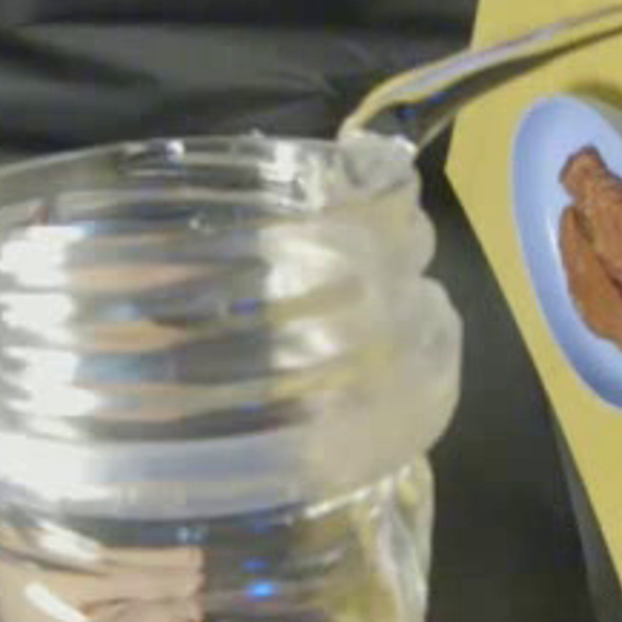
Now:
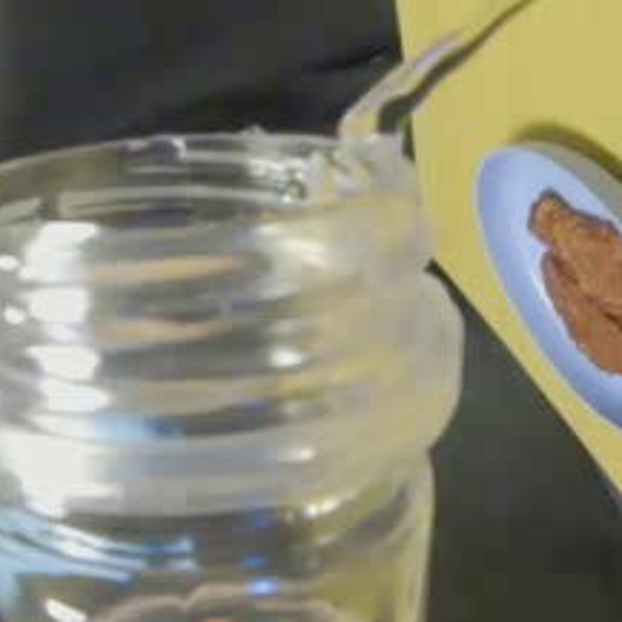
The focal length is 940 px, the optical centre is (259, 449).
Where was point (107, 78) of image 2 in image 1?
out of view
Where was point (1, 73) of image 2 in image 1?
out of view
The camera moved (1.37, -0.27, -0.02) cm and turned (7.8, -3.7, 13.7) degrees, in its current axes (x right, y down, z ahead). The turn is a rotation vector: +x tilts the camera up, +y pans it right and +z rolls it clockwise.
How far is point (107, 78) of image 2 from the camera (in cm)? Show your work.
In image 1: out of view, so can't triangulate
Estimated depth ≈ 103.6 cm
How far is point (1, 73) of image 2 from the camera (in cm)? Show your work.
In image 1: out of view, so can't triangulate
Estimated depth ≈ 100.2 cm
